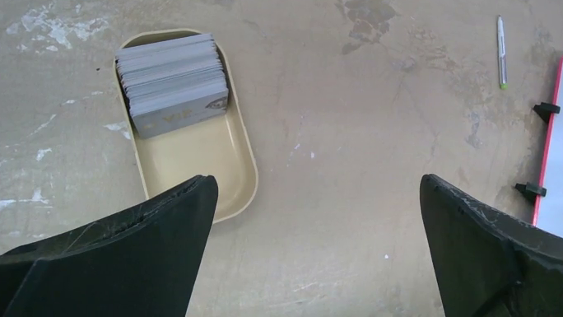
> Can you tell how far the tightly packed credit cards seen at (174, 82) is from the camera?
31.8 centimetres
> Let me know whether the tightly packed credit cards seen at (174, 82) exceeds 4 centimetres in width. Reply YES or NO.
YES
